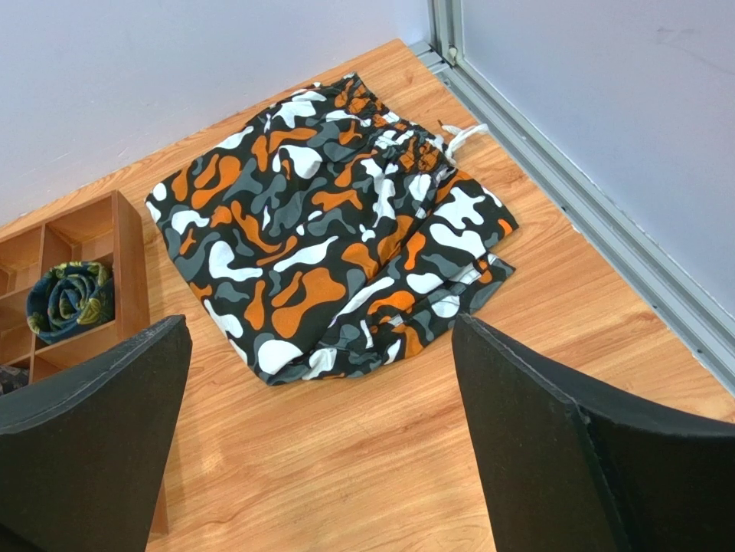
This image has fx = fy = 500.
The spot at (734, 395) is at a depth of 363 millimeters.
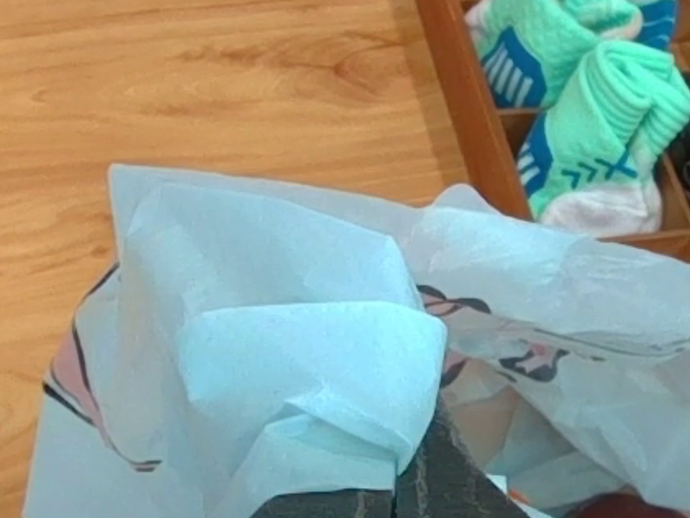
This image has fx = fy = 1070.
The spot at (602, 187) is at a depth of 518 millimeters.
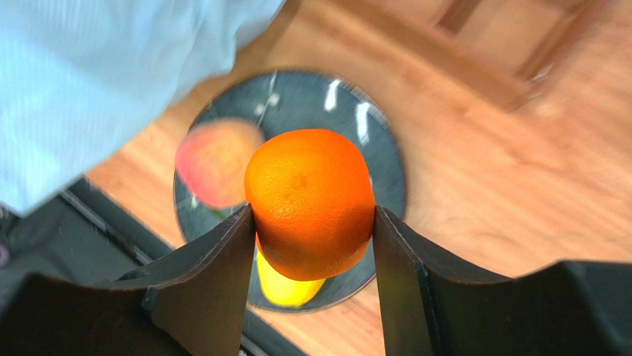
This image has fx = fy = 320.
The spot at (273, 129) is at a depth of 297 millimeters.
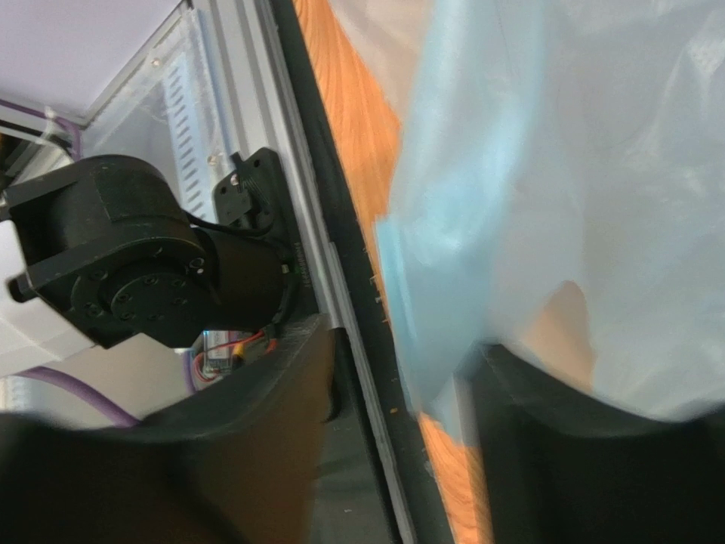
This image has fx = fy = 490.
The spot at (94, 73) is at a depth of 528 millimeters.
